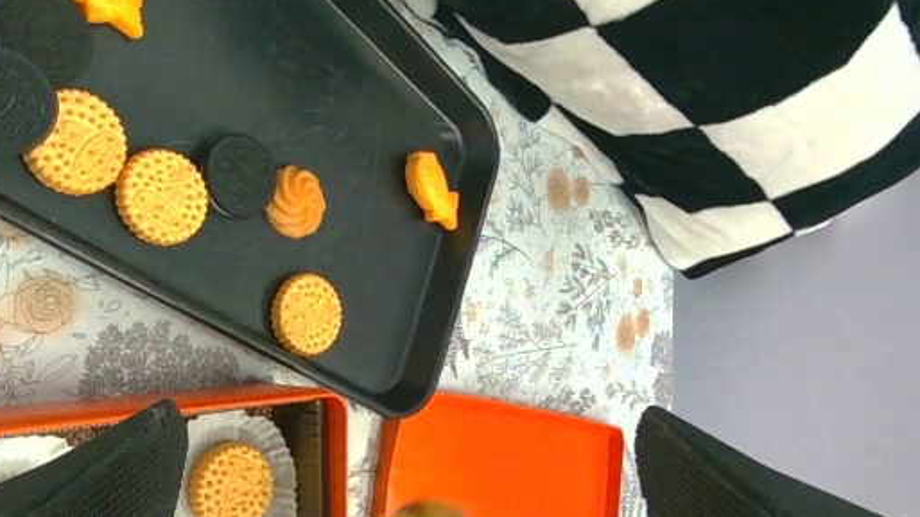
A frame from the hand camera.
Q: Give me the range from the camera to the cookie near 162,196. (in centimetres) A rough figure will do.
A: About 38 cm.
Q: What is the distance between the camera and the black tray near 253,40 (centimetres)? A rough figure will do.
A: About 44 cm.
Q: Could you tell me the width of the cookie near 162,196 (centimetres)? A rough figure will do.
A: About 5 cm.
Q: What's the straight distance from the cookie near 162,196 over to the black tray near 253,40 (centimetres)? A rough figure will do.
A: About 12 cm.
